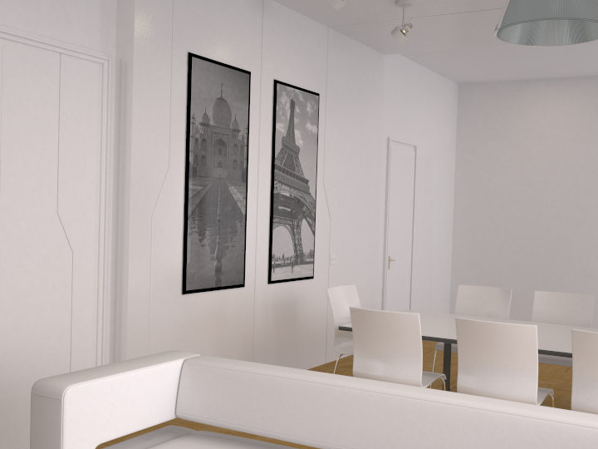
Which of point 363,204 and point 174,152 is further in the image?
point 363,204

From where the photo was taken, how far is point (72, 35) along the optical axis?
475 cm

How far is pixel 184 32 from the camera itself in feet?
17.8

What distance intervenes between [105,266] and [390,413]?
285 centimetres

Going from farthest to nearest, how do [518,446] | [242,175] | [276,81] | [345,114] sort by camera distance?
[345,114], [276,81], [242,175], [518,446]

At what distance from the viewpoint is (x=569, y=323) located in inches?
230

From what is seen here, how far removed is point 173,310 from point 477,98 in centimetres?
690

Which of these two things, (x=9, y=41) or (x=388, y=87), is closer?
(x=9, y=41)

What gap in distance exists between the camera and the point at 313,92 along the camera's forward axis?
22.9 feet

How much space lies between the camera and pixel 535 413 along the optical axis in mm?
2459

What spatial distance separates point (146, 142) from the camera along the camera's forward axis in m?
5.11

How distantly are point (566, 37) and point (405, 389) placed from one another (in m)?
1.62

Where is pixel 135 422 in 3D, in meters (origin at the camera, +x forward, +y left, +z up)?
(3.01, 0.66, -0.81)

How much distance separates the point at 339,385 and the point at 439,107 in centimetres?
802

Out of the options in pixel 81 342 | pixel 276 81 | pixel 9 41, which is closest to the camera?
pixel 9 41

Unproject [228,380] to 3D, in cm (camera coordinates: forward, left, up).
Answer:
(309, 29, -65)

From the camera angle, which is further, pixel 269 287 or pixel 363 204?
pixel 363 204

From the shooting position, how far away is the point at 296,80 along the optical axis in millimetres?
6752

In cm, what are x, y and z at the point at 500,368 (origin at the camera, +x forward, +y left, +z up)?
(419, -116, -83)

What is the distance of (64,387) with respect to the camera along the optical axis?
8.91 feet

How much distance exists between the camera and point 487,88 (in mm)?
10701

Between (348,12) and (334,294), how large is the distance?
2.63m

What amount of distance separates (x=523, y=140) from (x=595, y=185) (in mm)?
1181
